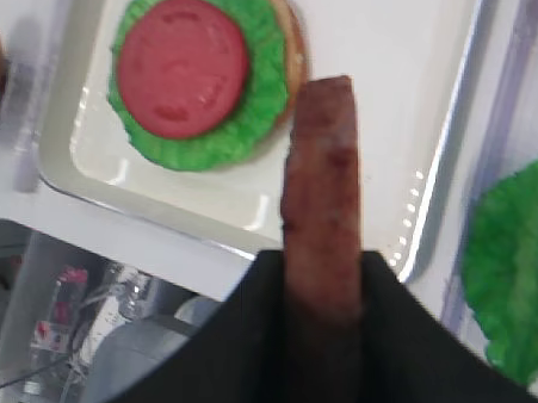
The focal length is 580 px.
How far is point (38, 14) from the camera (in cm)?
41.1
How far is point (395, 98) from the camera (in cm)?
33.7
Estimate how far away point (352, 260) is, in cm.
10.0
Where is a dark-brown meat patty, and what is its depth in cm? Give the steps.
Position in the image: (322, 175)
Opposite edges: (284, 270), (360, 270)
Span in pixels = 360 - 284 = 76 px
Real span ~ 1.3 cm
Distance = focal length * real span / span in pixels = 580 * 1.3 / 76 = 9.9 cm
